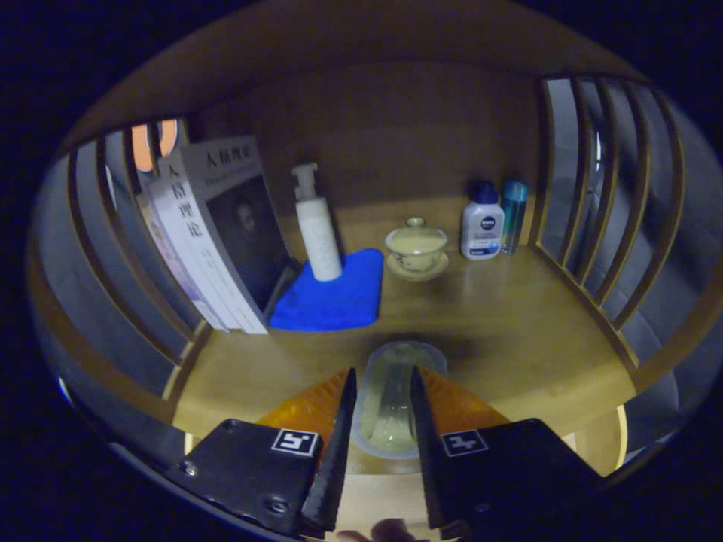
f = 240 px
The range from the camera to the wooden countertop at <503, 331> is 8.8 in.
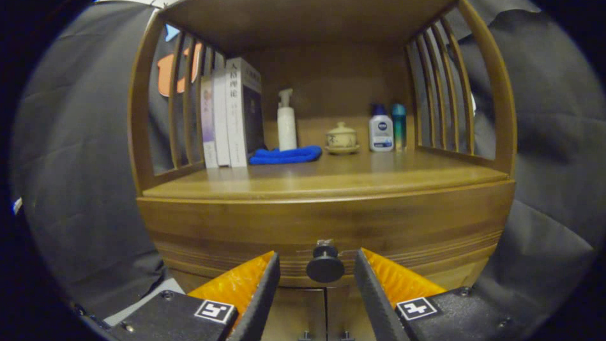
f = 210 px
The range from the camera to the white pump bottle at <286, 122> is 19.5 in.
